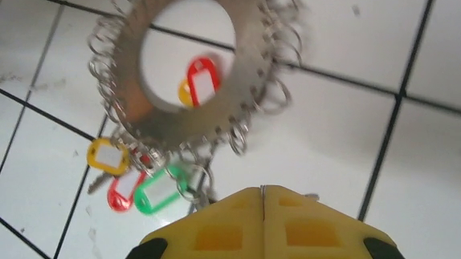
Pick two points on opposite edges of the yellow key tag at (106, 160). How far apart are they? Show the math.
True size ≈ 1.9 cm
Edges: (103, 170), (113, 145)
Size in pixels = sqrt((113 - 103)^2 + (170 - 145)^2) = 27 px
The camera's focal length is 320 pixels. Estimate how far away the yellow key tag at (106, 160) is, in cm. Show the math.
Distance = focal length * true size / size in pixels = 320 * 1.9 / 27 = 22.5 cm
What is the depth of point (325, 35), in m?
0.20
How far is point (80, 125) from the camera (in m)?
0.26
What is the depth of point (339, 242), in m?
0.06
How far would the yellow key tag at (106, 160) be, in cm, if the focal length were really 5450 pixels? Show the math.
Distance = focal length * true size / size in pixels = 5450 * 1.9 / 27 = 383.5 cm
